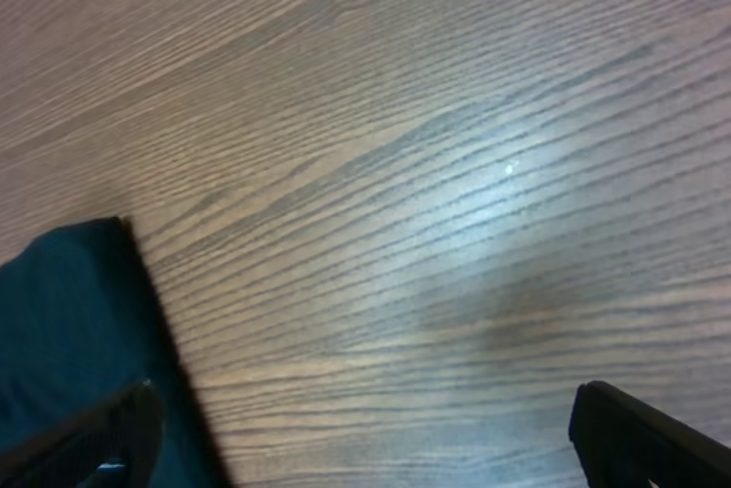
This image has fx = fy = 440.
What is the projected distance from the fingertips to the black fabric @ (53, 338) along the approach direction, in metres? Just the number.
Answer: 0.191
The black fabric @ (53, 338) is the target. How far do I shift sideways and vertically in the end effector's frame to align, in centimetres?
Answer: left 23.4, then down 12.8
